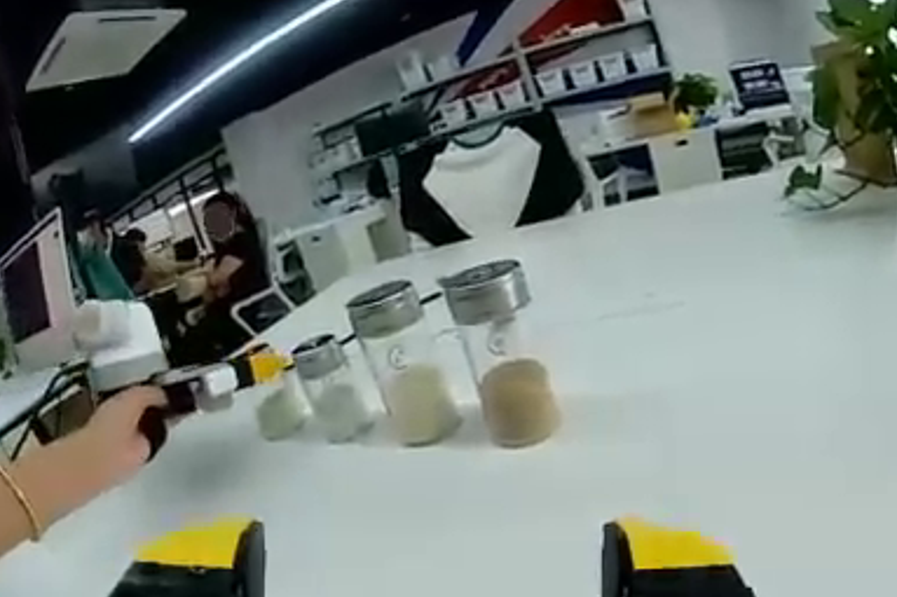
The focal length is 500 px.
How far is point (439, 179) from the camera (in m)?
1.269
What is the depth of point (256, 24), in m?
3.719
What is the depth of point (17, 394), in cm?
60.5
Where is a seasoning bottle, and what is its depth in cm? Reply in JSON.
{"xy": [387, 319], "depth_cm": 35.1}
